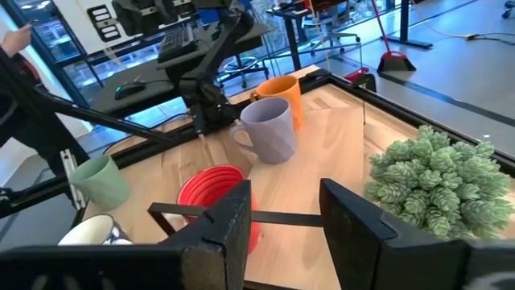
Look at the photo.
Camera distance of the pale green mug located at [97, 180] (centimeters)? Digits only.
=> 52.5
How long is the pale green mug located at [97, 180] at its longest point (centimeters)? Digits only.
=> 12.1
